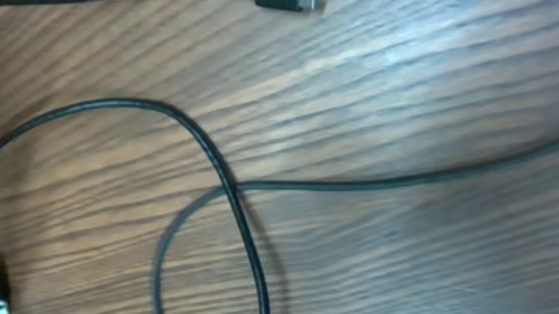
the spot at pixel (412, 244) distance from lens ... 228 mm
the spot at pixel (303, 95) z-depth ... 233 mm
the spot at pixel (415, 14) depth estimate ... 215 mm
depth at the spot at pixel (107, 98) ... 263 mm
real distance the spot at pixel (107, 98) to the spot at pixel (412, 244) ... 169 mm
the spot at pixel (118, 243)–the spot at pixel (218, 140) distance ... 86 mm
